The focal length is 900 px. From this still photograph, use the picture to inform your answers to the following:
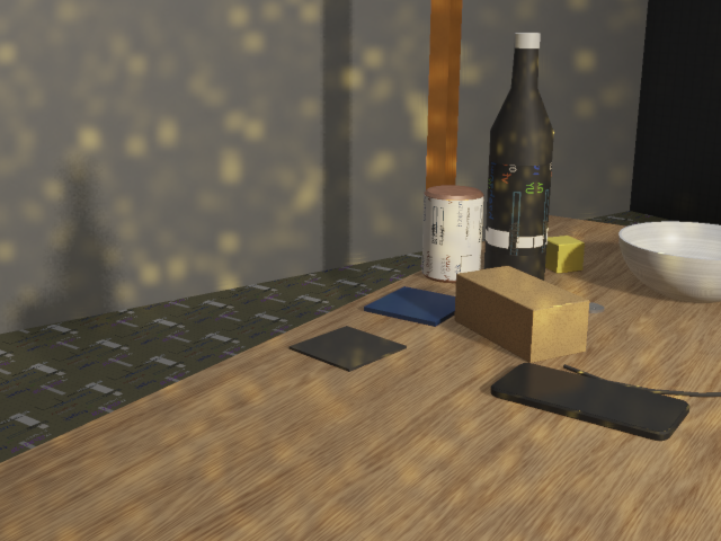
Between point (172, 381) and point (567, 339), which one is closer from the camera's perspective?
point (567, 339)

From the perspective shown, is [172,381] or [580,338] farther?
[172,381]

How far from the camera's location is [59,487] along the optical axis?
25.32 inches

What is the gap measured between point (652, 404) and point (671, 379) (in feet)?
0.27

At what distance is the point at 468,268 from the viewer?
1.11 meters

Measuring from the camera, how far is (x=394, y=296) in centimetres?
104.3

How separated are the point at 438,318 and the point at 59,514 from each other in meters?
0.48

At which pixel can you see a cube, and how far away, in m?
(564, 254), 1.151 m

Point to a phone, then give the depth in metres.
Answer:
[593, 400], 0.770 metres

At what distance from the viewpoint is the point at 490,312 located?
0.92 metres

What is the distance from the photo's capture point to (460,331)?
950 millimetres

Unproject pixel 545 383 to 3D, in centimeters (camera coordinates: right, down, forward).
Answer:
(16.5, 10.1, 80.3)

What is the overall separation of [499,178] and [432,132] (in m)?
1.40

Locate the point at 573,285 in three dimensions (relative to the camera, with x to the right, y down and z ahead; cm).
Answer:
(26.3, 1.9, 110.8)

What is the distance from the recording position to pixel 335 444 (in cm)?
70.8

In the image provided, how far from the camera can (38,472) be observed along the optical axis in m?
0.66

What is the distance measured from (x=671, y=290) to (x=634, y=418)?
334 millimetres

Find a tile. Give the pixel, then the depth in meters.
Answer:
(415, 306), 1.013 meters

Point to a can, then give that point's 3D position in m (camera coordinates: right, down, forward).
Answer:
(452, 231), at (0.112, -0.047, 1.091)

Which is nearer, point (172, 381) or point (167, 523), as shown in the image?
point (167, 523)

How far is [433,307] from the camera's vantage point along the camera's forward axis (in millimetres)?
1010
